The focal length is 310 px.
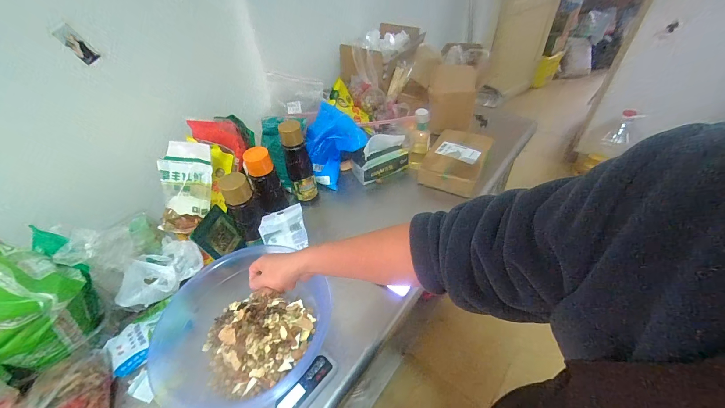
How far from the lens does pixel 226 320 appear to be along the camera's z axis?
624 mm

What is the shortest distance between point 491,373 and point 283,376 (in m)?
0.948

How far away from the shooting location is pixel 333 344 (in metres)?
0.611

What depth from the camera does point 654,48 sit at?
105.9 centimetres

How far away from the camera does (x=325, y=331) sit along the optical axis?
61.0cm

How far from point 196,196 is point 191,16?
501 millimetres

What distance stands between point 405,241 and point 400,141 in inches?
22.30

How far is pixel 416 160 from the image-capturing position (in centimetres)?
94.7

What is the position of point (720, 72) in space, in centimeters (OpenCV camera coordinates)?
(129.2, -47.3, 110.8)

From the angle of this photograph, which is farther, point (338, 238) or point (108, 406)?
point (338, 238)

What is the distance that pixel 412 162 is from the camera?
951mm

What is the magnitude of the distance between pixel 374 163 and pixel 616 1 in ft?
5.409

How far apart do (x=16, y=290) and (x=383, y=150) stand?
79.6 cm

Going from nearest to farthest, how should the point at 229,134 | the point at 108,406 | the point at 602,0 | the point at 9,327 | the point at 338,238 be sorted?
the point at 9,327 < the point at 108,406 < the point at 229,134 < the point at 338,238 < the point at 602,0

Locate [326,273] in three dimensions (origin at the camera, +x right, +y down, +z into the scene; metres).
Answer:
(-0.057, 0.108, 0.483)

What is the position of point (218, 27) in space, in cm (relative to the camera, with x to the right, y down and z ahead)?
(-40.8, -50.2, 87.4)

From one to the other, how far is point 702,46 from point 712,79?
156 mm

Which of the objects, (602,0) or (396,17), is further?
(602,0)

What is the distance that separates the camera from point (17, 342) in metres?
0.504

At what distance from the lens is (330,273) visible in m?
0.480

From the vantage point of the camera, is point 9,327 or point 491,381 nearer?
point 9,327

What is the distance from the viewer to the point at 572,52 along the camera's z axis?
64.86 inches

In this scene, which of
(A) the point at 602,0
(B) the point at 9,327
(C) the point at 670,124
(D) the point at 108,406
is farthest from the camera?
(A) the point at 602,0
